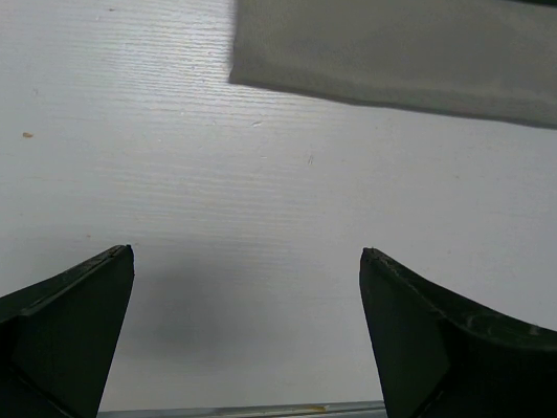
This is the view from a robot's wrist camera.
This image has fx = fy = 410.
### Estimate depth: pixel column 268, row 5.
284 millimetres.

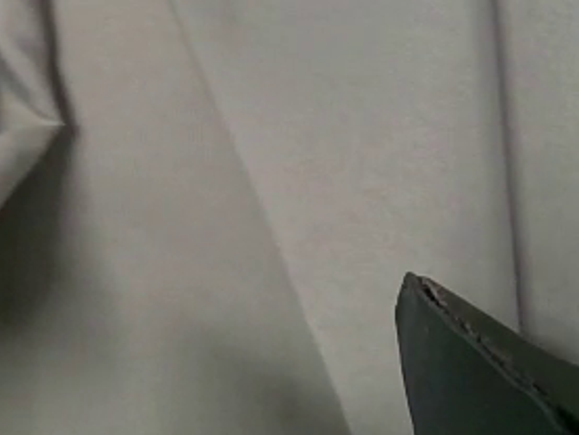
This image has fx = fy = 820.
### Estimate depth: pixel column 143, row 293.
254 millimetres.

